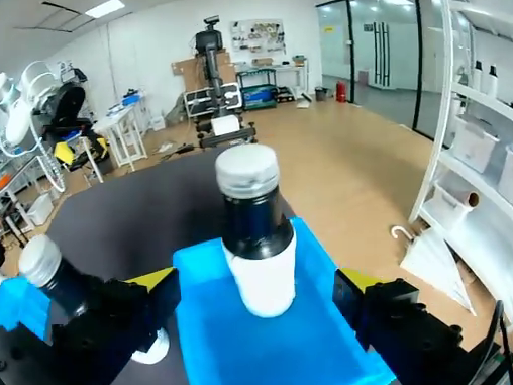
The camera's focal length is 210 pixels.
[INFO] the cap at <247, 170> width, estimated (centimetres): 4
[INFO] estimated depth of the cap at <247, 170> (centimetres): 12
